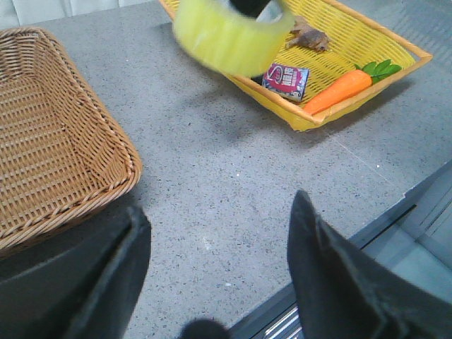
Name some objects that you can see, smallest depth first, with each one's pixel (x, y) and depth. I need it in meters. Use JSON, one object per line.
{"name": "yellow tape roll", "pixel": [223, 39], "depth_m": 0.298}
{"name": "brown wicker basket", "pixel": [63, 157], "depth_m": 0.398}
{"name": "orange toy carrot", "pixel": [351, 83], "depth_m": 0.496}
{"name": "yellow basket", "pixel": [355, 37], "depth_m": 0.608}
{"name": "brown toy animal", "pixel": [306, 36], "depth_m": 0.619}

